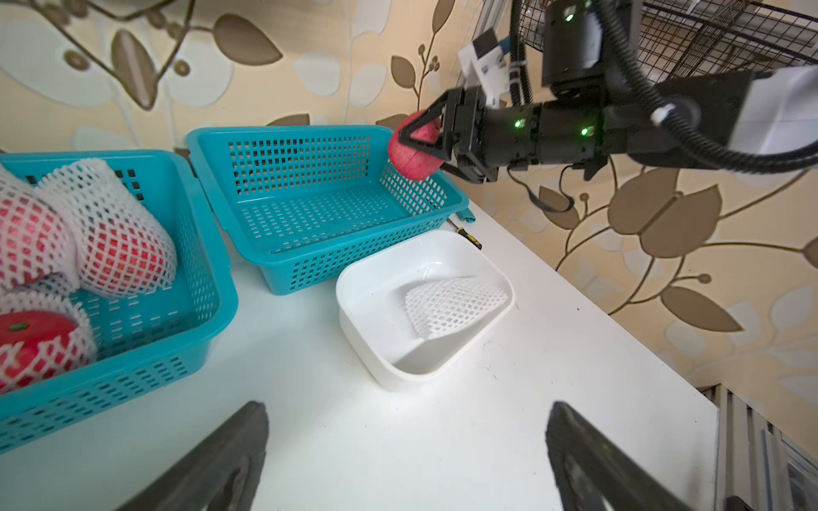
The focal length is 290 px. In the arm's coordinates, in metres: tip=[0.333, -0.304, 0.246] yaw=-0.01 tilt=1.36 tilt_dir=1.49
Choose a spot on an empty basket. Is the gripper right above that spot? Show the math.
Empty basket: pixel (309, 257)
Where the gripper would land: below the image
Offset right in the image ≈ -0.071 m
Offset up in the image ≈ 0.187 m
Image right, in the arm's axes = (cos(yaw), sin(yaw)) = (cos(-0.01), sin(-0.01)) = (1.000, -0.010)
Image up, in the arm's axes = (-sin(yaw), cos(yaw)) = (0.010, 1.000)
Move = offset right × image right + offset up × image up = -0.071 × (1.000, -0.010) + 0.187 × (0.010, 1.000) = (-0.069, 0.188) m
Goal = tip + move = (0.333, -0.304) + (-0.069, 0.188) = (0.264, -0.116) m
Length of the move = √((-0.069)² + 0.188²) = 0.200 m
Lined up (within 0.02 m)? 0.200 ≥ 0.02, so no
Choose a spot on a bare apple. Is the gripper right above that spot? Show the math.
Bare apple: pixel (412, 157)
Where the gripper would land: below the image
Offset right in the image ≈ 0.016 m
Offset up in the image ≈ 0.284 m
Image right, in the arm's axes = (cos(yaw), sin(yaw)) = (cos(-0.01), sin(-0.01)) = (1.000, -0.010)
Image up, in the arm's axes = (-sin(yaw), cos(yaw)) = (0.010, 1.000)
Move = offset right × image right + offset up × image up = 0.016 × (1.000, -0.010) + 0.284 × (0.010, 1.000) = (0.019, 0.284) m
Goal = tip + move = (0.333, -0.304) + (0.019, 0.284) = (0.352, -0.020) m
Length of the move = √(0.019² + 0.284²) = 0.285 m
Lined up (within 0.02 m)? 0.285 ≥ 0.02, so no
